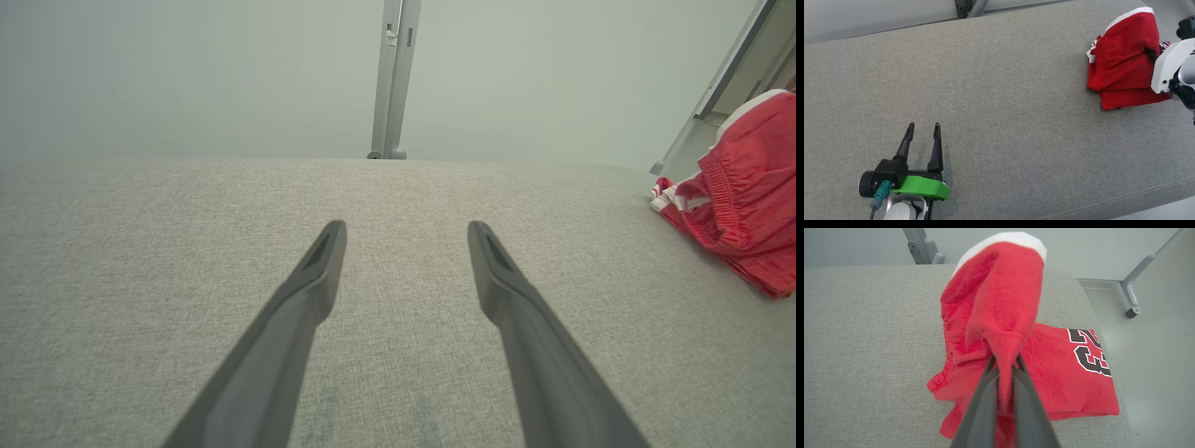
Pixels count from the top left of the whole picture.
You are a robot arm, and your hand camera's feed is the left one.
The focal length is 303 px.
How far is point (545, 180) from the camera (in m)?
0.404
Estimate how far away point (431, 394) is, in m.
0.154
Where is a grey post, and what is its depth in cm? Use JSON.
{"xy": [392, 75], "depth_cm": 63.9}
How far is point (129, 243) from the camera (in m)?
0.203
